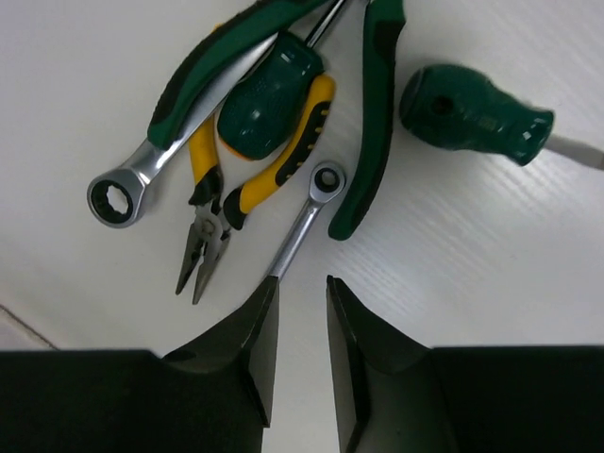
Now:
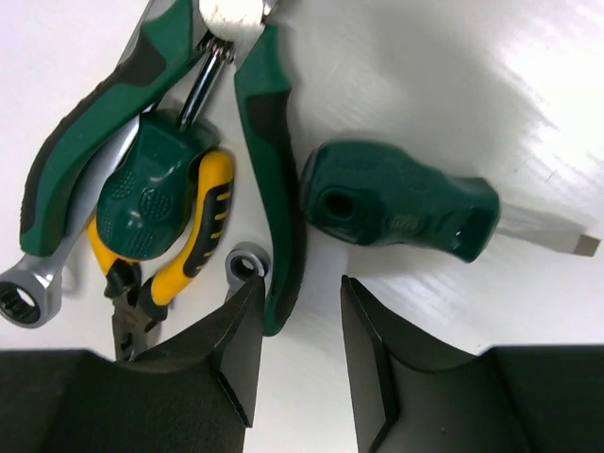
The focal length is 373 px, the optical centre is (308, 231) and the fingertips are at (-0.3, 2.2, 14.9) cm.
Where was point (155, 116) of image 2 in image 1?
[290, 35]
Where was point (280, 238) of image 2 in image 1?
[371, 149]
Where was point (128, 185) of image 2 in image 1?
[259, 88]
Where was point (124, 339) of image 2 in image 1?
[196, 248]
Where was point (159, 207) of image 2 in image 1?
[280, 108]
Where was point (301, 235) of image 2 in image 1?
[386, 151]
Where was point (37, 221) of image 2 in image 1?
[174, 111]
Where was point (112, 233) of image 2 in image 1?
[234, 129]
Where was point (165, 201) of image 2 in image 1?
[285, 105]
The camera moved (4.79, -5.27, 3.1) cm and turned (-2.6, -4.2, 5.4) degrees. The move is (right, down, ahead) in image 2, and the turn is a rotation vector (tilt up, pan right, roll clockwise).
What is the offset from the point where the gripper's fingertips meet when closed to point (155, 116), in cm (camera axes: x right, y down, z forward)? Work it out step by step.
Match in image 1: (290, 35)
Lens distortion: small
Without the rotation = (290, 35) rotated by (2.6, 4.2, -5.4) degrees = (298, 15)
Disparity in x = 298 - 155 = 143 px
Pixels from centre = 298 - 308 = -10 px
Depth = (focal length × move right - pixels from centre × move ahead) / disparity = (373 × 4.79 - (-10) × 3.1) / 143 = (1786.67 - (-31)) / 143 = 1817.67 / 143 = 12.7 cm
Right of the camera = (x - centre x) × depth / focal length = (155 - 308) × 12.7 / 373 = -5.2 cm
Down from the camera = (y - centre y) × depth / focal length = (116 - 231) × 12.7 / 373 = -3.9 cm
From the fingertips = (right, down, depth) - fingertips = (-5.2, -3.9, 12.7) - (-0.3, 2.2, 14.9) = (-4.9, -6.1, -2.2) cm
Between the fingers? no
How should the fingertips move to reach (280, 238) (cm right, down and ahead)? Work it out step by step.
Match in image 1: (371, 149)
Lens distortion: small
Without the rotation = (371, 149) rotated by (2.6, 4.2, -5.4) degrees = (391, 123)
Disparity in y = 123 - 238 = -115 px
Pixels from centre = 123 - 231 = -108 px
Depth = (focal length × move down - pixels from centre × move ahead) / disparity = (373 × (-5.27) - (-108) × 3.1) / (-115) = (-1965.71 - (-334.8)) / (-115) = -1630.91 / (-115) = 14.2 cm
Right of the camera = (x - centre x) × depth / focal length = (280 - 308) × 14.2 / 373 = -1.1 cm
Down from the camera = (y - centre y) × depth / focal length = (238 - 231) × 14.2 / 373 = 0.3 cm
From the fingertips = (right, down, depth) - fingertips = (-1.1, 0.3, 14.2) - (-0.3, 2.2, 14.9) = (-0.8, -1.9, -0.7) cm
Between the fingers? maybe
